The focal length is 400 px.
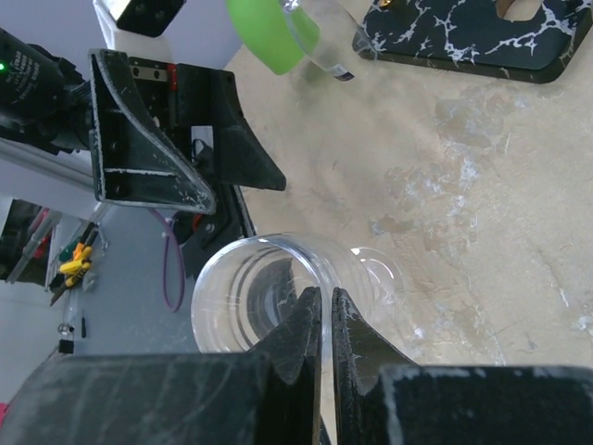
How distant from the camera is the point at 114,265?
2.755 ft

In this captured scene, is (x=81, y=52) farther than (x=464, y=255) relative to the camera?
Yes

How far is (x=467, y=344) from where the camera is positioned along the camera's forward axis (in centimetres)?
29.2

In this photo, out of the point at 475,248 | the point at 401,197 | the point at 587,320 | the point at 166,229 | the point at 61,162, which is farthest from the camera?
the point at 61,162

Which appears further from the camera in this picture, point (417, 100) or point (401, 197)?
point (417, 100)

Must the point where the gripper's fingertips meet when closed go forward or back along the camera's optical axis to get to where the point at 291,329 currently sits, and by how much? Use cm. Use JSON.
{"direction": "back", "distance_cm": 4.9}

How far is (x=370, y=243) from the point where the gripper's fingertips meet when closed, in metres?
0.252

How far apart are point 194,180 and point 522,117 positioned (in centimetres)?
26.7

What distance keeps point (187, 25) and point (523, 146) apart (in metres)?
0.667

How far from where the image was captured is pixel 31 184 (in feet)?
3.571

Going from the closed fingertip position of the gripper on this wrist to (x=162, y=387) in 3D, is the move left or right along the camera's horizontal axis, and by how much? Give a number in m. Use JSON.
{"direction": "left", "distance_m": 0.023}

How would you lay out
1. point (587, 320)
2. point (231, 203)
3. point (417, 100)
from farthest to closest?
point (231, 203)
point (417, 100)
point (587, 320)

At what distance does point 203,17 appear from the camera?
763 mm

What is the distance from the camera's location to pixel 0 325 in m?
2.300

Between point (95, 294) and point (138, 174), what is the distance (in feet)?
2.183

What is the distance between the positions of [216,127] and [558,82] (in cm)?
29.3

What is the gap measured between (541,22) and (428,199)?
0.173 metres

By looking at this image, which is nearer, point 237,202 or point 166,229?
point 237,202

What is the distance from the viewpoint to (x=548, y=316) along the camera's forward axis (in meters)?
0.258

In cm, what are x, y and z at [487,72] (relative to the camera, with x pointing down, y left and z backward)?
(-13.7, -17.4, -35.2)

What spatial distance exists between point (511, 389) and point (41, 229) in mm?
1826

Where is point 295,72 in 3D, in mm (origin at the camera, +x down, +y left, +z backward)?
(-223, 1, -605)

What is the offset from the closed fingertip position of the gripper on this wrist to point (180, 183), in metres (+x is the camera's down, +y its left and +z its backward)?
(-0.054, 0.089, -0.131)

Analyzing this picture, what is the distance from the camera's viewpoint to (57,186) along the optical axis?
1.134 m

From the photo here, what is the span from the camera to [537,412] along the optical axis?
0.094 feet

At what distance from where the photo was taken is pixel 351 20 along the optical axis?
46.6cm

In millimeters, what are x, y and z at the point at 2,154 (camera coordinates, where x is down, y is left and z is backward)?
(-133, 571, -836)
